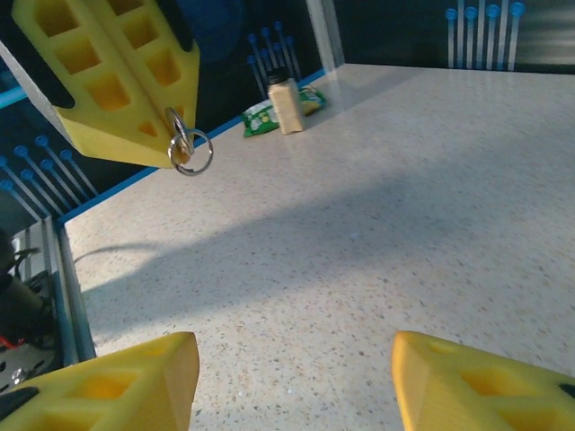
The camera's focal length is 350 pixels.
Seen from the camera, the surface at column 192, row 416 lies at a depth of 27.6 centimeters.
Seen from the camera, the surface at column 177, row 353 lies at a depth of 8.0 centimeters.
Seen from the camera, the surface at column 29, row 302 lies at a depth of 39.6 centimeters.
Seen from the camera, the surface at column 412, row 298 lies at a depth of 29.9 centimeters.
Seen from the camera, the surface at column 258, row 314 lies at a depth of 33.6 centimeters.
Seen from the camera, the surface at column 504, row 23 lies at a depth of 55.1 centimeters.
